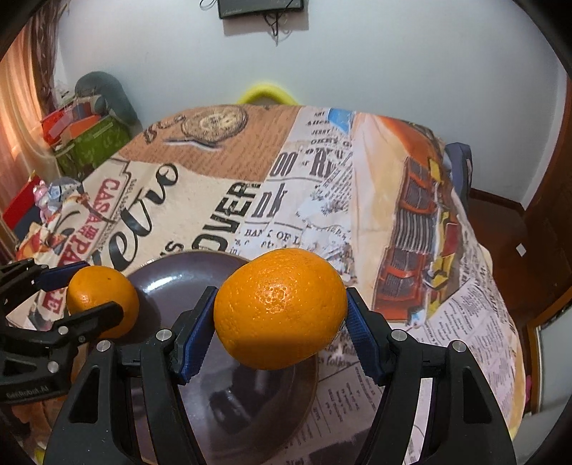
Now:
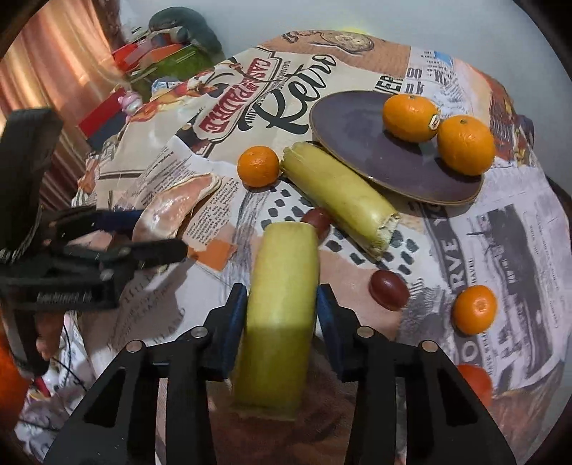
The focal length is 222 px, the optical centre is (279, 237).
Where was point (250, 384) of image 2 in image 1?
out of view
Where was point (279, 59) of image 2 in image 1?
[128, 175]
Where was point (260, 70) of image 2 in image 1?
[106, 199]
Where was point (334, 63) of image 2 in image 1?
[175, 180]
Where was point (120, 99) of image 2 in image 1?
[34, 190]
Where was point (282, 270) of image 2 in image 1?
out of view
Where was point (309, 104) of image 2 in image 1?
hidden
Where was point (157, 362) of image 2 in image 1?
on the gripper
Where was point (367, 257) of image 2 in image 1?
out of view
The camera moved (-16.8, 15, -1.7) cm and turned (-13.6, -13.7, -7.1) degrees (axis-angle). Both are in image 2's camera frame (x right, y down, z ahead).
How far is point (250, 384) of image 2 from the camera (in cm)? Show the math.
In image 1: out of view, so can't triangulate
Depth by eye ~ 8.6 cm
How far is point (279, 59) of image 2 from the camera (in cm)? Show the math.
In image 1: (128, 175)
Lens distortion: too large to triangulate
Depth by eye ~ 34.5 cm
